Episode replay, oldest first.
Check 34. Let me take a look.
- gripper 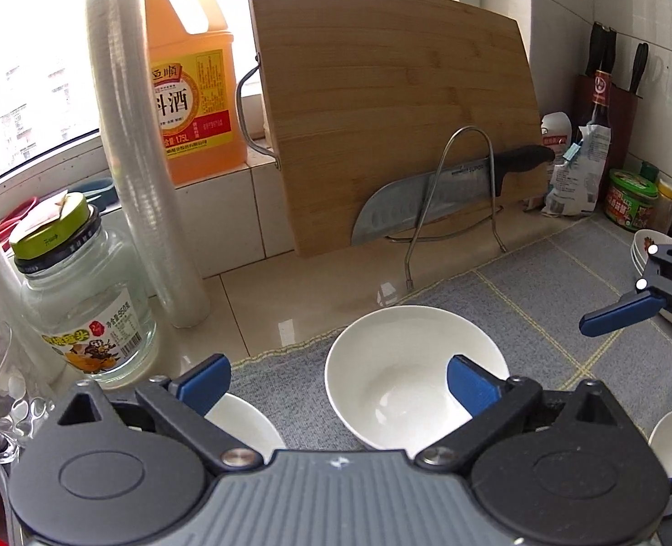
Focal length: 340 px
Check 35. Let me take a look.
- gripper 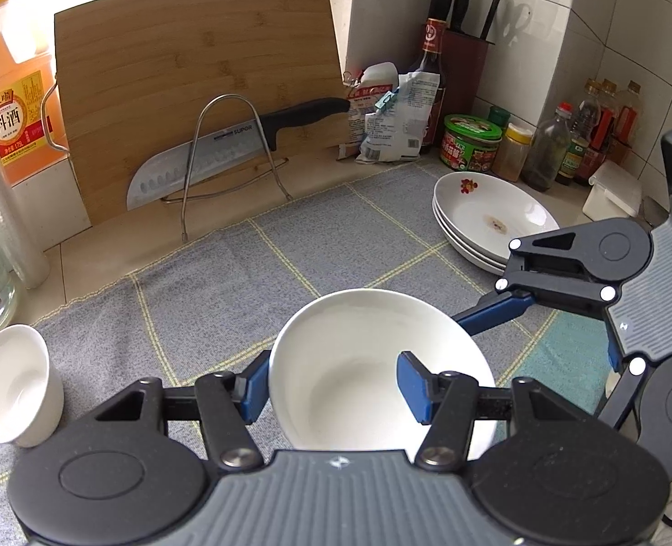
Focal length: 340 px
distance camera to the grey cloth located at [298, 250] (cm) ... 37
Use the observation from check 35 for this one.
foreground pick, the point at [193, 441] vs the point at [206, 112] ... point at [193, 441]
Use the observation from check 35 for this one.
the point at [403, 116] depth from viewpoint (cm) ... 48
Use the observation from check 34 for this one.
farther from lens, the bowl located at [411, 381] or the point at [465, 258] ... point at [465, 258]
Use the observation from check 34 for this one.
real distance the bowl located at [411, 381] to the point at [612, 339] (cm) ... 23
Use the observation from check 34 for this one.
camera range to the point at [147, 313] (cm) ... 27
